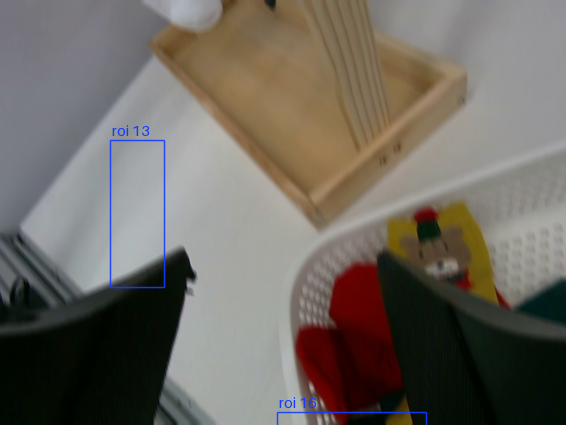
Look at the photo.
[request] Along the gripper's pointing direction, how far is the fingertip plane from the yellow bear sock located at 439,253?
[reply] 2.8 inches
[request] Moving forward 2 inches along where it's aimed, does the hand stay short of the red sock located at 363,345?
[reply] No
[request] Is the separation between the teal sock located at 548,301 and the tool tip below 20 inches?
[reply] Yes
